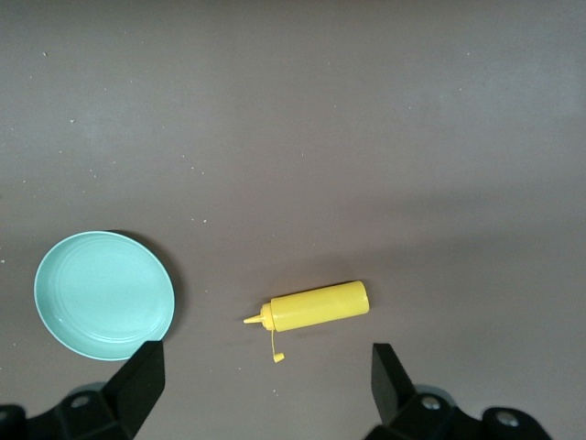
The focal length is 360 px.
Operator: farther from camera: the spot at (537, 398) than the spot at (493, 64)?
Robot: yes
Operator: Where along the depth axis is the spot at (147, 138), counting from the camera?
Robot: 49 centimeters
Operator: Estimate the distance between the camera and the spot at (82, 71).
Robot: 47 centimeters
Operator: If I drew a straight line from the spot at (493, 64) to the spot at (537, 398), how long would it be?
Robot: 53 centimeters
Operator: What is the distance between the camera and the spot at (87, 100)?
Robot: 48 centimeters
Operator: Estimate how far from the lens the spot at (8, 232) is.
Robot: 51 centimeters
